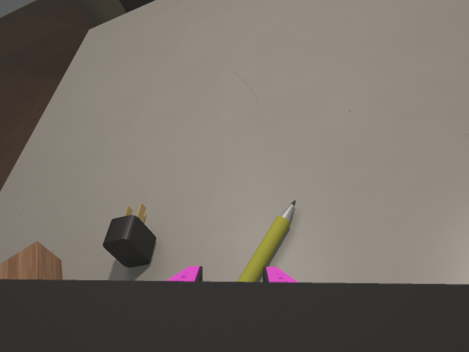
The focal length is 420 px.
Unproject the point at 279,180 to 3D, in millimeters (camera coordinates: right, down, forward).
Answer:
(35, 4, 330)

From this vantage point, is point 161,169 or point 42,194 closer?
point 161,169

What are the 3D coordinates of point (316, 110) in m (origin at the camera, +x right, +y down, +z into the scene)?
(0.072, -0.058, 0.371)

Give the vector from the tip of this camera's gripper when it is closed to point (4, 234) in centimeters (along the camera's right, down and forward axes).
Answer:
(-23.5, 2.3, 27.7)

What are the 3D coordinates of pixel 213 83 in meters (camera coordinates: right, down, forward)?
(-0.023, -0.103, 0.475)

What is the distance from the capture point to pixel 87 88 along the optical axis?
61.2cm

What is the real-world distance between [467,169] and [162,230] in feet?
0.744

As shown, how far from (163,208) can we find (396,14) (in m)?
0.298

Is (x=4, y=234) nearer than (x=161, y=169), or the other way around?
(x=161, y=169)

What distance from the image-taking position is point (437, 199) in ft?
0.863

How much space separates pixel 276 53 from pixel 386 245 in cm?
27.6

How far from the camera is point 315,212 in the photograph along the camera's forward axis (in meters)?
0.295

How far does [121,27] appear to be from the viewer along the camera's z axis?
0.735 m

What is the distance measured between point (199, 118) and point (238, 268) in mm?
197

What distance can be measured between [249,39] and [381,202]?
308 millimetres

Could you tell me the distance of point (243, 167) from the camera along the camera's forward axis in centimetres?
35.8

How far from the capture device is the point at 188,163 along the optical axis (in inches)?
15.48

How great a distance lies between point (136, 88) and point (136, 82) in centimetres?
1.5

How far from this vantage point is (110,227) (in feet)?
1.047

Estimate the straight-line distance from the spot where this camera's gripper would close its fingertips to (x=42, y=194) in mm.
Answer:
366

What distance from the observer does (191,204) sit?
353 mm

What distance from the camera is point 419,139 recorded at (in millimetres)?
302
